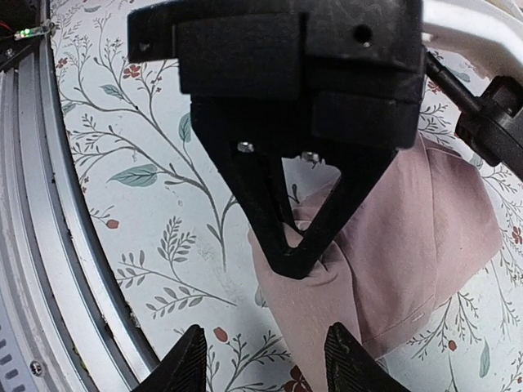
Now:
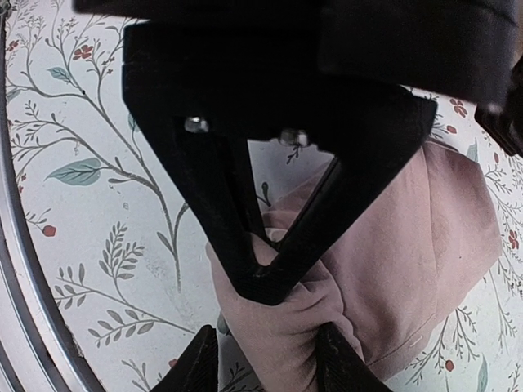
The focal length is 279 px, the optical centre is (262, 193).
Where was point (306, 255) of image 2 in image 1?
[324, 236]
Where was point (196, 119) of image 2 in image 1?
[245, 143]
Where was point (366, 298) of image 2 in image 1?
[375, 278]
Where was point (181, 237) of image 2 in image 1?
[226, 228]
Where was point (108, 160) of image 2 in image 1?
[163, 166]
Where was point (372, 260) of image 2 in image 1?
[380, 246]
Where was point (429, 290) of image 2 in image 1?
[430, 274]
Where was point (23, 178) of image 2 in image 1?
[86, 180]
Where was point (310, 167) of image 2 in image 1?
[331, 171]
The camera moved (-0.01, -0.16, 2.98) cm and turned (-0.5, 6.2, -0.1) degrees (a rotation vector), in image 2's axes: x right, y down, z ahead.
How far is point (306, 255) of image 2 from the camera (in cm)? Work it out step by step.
In image 1: (324, 236)
Lens distortion: small
Corrected for the turn = (324, 236) rotated by (0.5, -6.2, 0.1) degrees = (293, 233)
Shift in y = 233 - 255 = -22 px
Pixels from centre = 233 - 193 = 40 px
Depth = (focal length * move down - pixels from centre * move ahead) / shift = (279 * (-0.16) - 40 * 2.98) / (-22) = (-44.64 - 119.2) / (-22) = -163.84 / (-22) = 7.4 cm
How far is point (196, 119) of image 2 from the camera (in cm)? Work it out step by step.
In image 1: (245, 143)
Lens distortion: small
Corrected for the turn = (245, 143) rotated by (0.5, -6.2, 0.1) degrees = (214, 140)
Shift in y = 140 - 119 = 21 px
Pixels from centre = 140 - 193 = -53 px
Depth = (focal length * move down - pixels from centre * move ahead) / shift = (279 * (-0.16) - (-53) * 2.98) / 21 = (-44.64 - (-157.94)) / 21 = 113.3 / 21 = 5.4 cm
